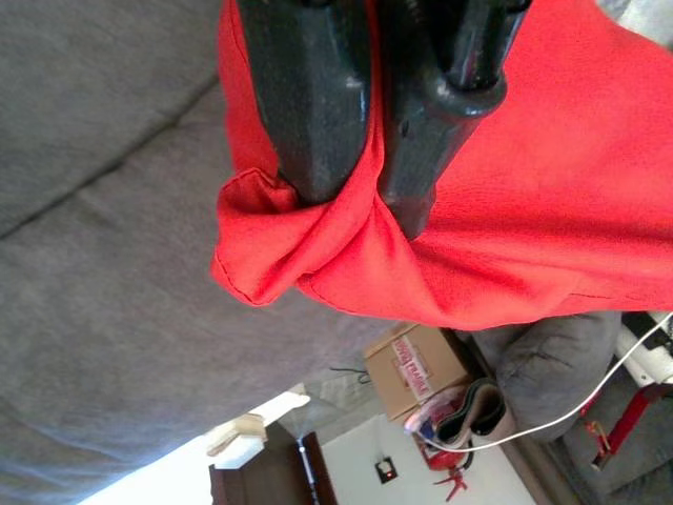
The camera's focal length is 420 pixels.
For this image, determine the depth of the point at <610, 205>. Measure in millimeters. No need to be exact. 131 mm
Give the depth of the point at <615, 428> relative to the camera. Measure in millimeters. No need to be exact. 963 mm
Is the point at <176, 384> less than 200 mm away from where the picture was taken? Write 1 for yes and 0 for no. 0
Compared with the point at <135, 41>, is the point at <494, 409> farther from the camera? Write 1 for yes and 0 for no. 1
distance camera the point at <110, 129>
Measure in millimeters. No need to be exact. 307 mm
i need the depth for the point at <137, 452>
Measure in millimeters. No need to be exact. 414 mm
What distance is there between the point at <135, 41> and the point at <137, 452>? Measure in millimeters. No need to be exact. 380 mm
